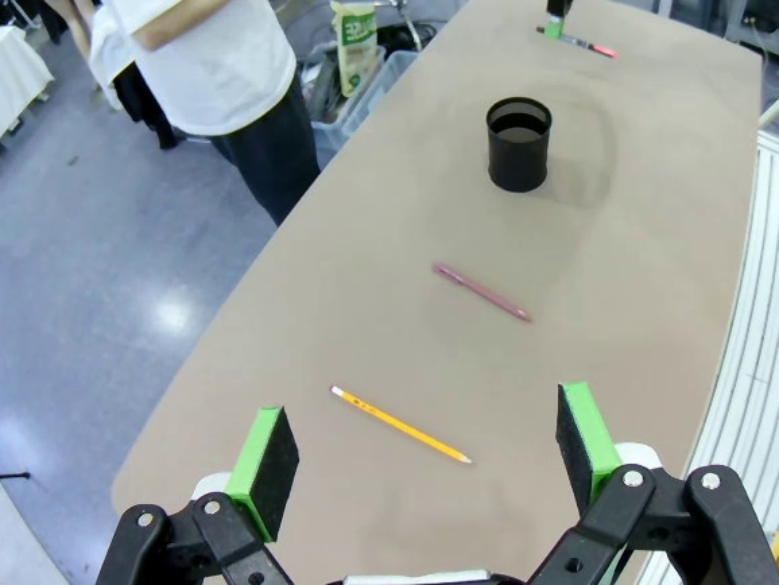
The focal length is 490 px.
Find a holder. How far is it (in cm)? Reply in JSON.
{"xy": [519, 143], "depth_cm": 57.0}
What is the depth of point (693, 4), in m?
2.15
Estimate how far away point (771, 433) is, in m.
0.55
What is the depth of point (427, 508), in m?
0.48
